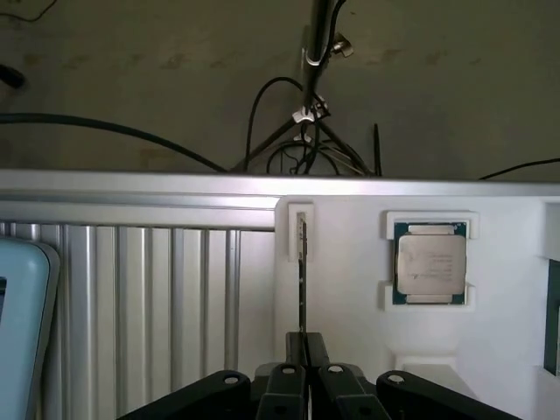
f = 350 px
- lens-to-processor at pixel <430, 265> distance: 21.8 centimetres
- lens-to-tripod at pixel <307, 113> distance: 68.0 centimetres
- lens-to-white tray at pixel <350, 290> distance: 23.5 centimetres
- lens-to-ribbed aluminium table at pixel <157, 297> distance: 24.7 centimetres
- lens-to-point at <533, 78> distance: 104.7 centimetres
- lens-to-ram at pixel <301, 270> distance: 21.8 centimetres
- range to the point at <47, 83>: 109.3 centimetres
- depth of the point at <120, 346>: 25.0 centimetres
